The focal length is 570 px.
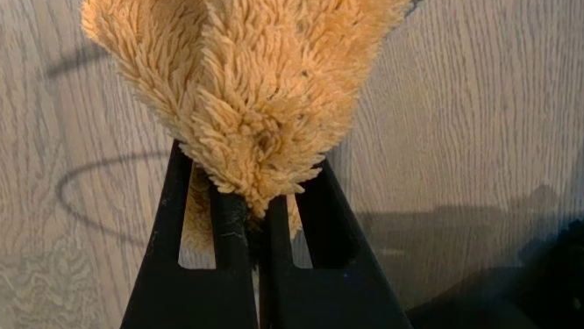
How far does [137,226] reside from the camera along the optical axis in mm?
537

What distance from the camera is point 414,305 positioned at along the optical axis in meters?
0.618

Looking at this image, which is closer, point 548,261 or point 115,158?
point 115,158

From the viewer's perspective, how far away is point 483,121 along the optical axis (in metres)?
0.528

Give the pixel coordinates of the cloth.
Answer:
(277, 19)

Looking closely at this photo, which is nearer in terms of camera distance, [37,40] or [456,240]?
[37,40]

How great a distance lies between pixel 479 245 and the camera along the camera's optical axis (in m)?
0.591

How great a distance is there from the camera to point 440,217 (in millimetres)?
571

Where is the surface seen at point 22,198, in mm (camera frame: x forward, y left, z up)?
(502, 251, -34)

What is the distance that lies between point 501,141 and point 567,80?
7.2 centimetres

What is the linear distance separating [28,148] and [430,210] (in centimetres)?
37.4

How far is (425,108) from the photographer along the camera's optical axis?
1.693 feet

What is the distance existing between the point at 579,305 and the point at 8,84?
506 millimetres

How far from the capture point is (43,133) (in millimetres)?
475

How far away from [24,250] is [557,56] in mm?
508

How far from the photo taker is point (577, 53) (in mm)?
508

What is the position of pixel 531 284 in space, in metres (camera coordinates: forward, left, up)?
(0.620, -0.230, -0.117)
